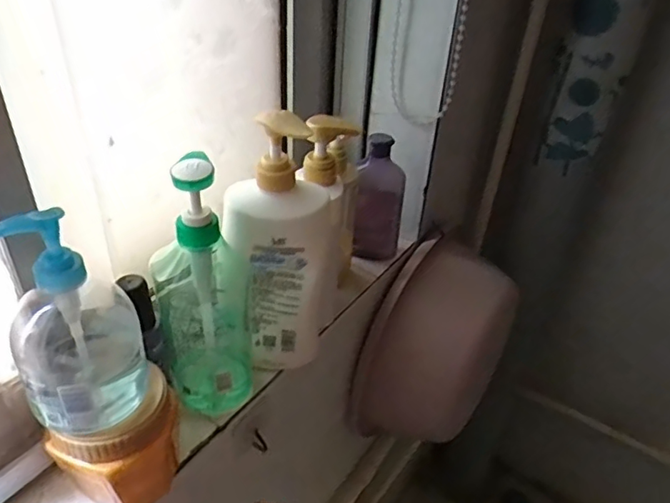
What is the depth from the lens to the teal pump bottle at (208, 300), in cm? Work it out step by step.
Opposite edges: (176, 161), (224, 414)
Real size parallel to the image plane ≈ 23.5 cm
Size in pixels = √((224 - 176)² + (414 - 161)²) = 258 px
Focal length ≈ 560 px
Depth = focal length · real size / size in pixels = 560 · 23.5 / 258 = 51.0 cm
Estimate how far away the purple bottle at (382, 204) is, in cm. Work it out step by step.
Opposite edges: (384, 133), (375, 260)
Real size parallel to the image plane ≈ 17.1 cm
Size in pixels = √((384 - 375)² + (260 - 133)²) = 127 px
Depth = focal length · real size / size in pixels = 560 · 17.1 / 127 = 75.4 cm
